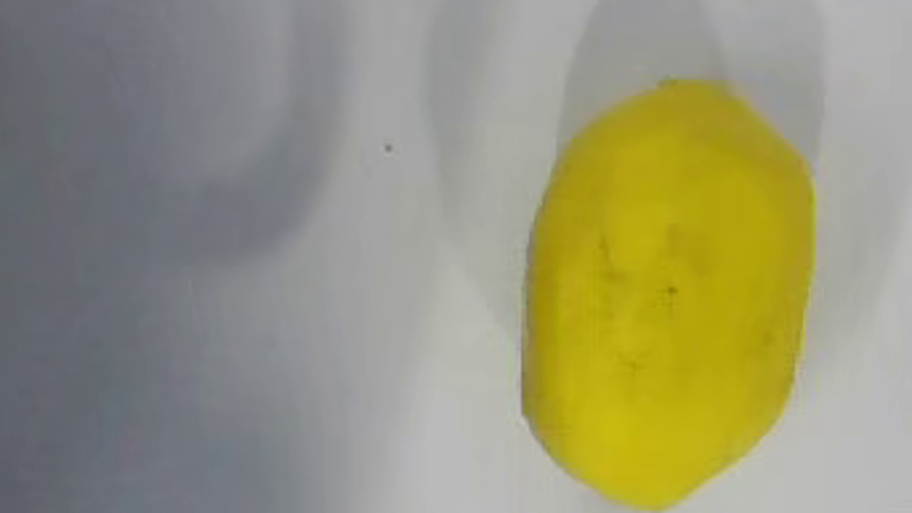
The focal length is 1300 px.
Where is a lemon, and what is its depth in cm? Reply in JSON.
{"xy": [671, 288], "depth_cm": 19.4}
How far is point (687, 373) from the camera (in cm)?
19.6
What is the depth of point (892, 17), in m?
0.230
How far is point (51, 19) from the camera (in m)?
0.238
